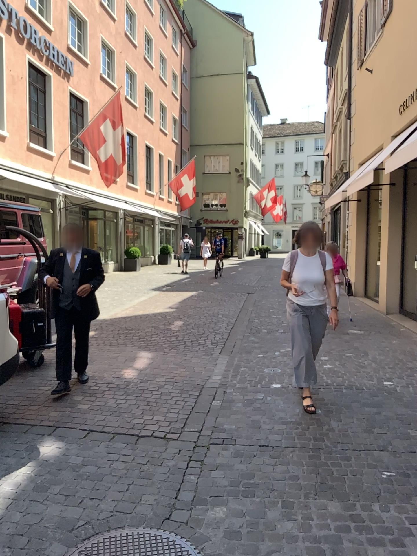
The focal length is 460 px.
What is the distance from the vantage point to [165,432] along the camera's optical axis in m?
3.71

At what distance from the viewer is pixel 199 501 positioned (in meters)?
2.76

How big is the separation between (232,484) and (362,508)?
786 mm

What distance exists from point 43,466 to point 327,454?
6.46 feet

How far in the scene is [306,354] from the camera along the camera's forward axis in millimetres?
4480

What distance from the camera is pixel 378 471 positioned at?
3066mm

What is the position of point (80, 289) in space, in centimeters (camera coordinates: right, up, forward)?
(-128, -12, 462)

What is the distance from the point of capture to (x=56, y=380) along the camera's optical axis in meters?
4.60

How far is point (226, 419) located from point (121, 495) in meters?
1.37

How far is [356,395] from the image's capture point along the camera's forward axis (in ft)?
14.8

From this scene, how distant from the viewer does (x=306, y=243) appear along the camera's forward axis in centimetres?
436

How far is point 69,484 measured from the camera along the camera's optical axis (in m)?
2.90

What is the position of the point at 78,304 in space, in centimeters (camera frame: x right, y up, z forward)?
(-131, -28, 465)

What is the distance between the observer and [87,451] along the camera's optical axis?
333 centimetres

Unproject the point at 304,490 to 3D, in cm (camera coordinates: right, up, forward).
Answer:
(58, -132, 285)

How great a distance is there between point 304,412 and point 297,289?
1.13m
